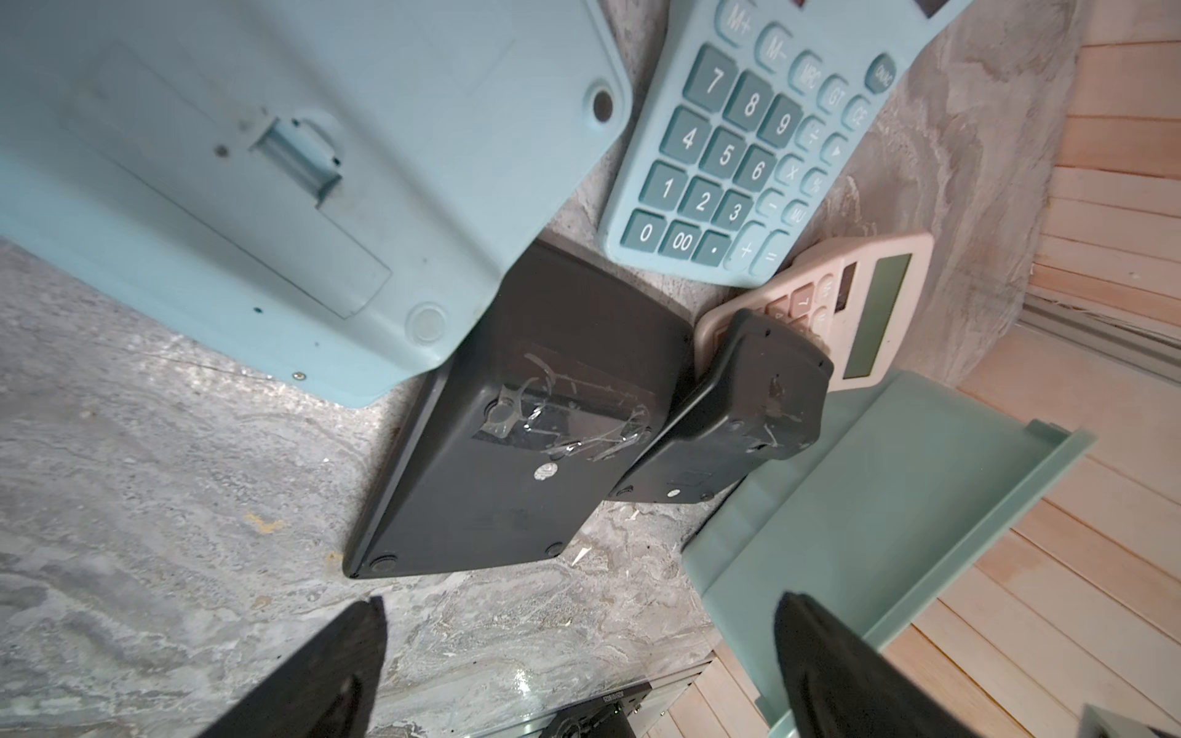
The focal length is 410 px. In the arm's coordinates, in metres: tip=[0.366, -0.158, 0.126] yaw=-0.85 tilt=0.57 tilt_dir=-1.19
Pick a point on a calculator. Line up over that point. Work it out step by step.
Calculator: pixel (777, 75)
Where the gripper would land: (465, 404)
Offset right in the image ≈ 0.133 m
Offset up in the image ≈ 0.088 m
Image right, in the arm's axes = (cos(yaw), sin(yaw)) = (cos(-0.85), sin(-0.85)) = (0.660, -0.751)
Image up, in the arm's axes = (-sin(yaw), cos(yaw)) = (0.751, 0.660)
Move = offset right × image right + offset up × image up = 0.133 × (0.660, -0.751) + 0.088 × (0.751, 0.660) = (0.154, -0.042) m
New position = tip + move = (0.366, -0.158) + (0.154, -0.042) = (0.520, -0.200) m
Distance to move = √(0.154² + (-0.042)²) = 0.160 m
Lined up before moving (within 0.02 m)? 0.160 ≥ 0.02, so no
